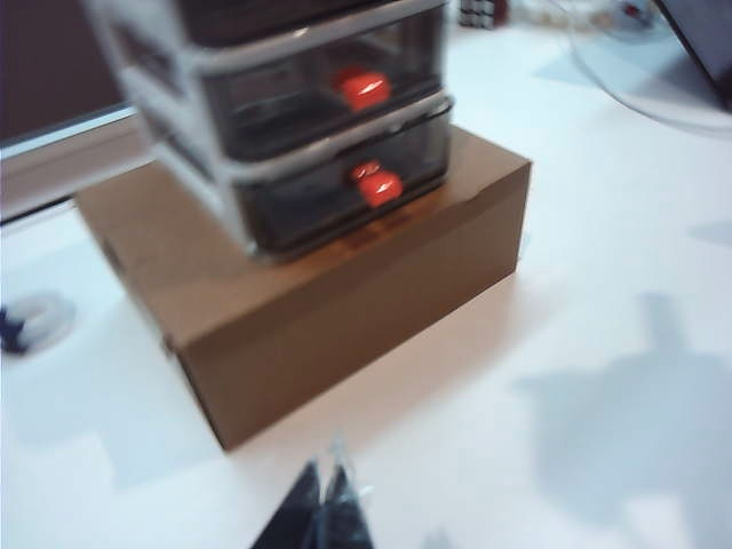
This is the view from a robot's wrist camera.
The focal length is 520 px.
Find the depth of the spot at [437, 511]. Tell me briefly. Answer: That's 10.0in.
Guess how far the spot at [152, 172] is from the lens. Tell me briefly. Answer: The depth is 13.2in.
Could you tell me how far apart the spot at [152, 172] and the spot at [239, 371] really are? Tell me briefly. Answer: I'd say 6.2in.
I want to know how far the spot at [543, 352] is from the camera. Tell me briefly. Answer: It's 12.8in away.
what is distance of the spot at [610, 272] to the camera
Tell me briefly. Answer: I'd say 14.7in.
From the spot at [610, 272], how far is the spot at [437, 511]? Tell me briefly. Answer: approx 8.5in
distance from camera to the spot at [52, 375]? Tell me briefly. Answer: 13.1in or so.
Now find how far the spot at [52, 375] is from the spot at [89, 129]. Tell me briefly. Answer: Around 14.6in.
